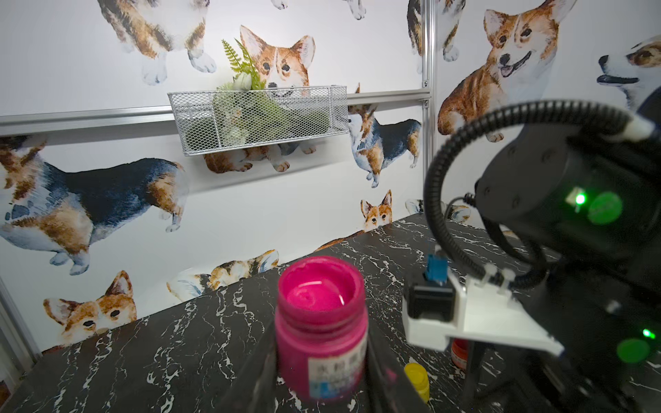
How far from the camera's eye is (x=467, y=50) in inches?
28.88

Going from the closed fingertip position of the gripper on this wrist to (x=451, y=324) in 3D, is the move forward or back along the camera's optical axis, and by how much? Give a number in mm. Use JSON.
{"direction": "forward", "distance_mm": 59}

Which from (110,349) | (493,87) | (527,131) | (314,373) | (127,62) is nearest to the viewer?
(314,373)

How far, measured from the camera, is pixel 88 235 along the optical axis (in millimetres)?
487

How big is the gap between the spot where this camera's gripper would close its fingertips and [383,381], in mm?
35

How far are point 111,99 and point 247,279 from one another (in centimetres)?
47.9

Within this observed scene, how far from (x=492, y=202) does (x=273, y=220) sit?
0.60 m

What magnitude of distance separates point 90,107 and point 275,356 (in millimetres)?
635

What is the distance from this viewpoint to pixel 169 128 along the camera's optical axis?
53.2cm

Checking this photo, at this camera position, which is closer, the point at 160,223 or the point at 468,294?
the point at 468,294

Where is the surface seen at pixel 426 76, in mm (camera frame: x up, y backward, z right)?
(429, -850, 377)

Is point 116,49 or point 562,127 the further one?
point 116,49

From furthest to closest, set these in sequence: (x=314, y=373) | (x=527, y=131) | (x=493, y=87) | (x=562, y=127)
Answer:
(x=493, y=87) → (x=527, y=131) → (x=562, y=127) → (x=314, y=373)

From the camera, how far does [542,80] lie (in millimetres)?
595

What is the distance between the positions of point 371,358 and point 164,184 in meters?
0.62

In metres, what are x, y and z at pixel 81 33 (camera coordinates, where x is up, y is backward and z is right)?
(0.304, -0.444, -0.467)

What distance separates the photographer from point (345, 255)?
67.0cm

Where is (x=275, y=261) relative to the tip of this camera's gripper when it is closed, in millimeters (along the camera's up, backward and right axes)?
(-118, -603, -146)

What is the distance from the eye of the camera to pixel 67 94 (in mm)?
446

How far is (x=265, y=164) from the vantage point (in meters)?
0.65

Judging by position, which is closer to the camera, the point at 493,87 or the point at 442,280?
the point at 442,280

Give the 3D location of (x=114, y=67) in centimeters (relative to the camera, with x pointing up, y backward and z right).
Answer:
(25.6, -47.3, -42.9)

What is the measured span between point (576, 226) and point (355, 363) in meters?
0.13

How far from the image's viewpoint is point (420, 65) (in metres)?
0.84

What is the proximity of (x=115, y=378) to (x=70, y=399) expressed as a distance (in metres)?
0.06

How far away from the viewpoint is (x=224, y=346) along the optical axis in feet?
1.39

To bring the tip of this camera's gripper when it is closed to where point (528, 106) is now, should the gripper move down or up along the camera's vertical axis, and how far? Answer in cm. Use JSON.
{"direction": "up", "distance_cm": 9.2}
